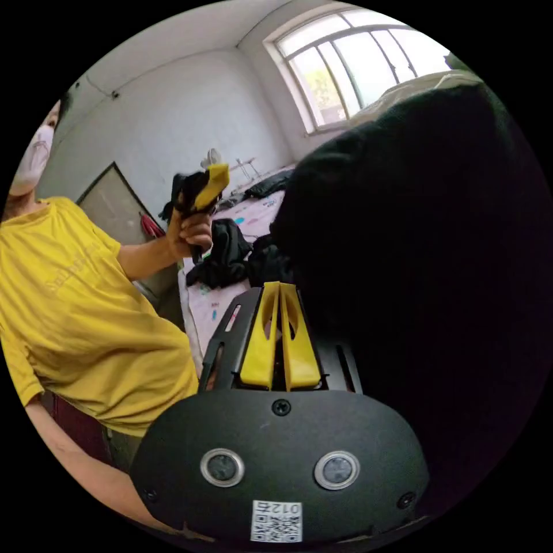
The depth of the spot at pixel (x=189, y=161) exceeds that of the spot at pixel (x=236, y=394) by 1473 millimeters.
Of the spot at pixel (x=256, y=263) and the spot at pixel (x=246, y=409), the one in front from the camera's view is the spot at pixel (x=246, y=409).
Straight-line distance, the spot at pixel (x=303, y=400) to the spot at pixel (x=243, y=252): 665 millimeters.
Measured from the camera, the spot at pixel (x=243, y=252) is 671 millimeters away.
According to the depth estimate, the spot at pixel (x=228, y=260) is 630 millimeters from the camera.
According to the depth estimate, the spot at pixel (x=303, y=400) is 46 millimeters from the camera.
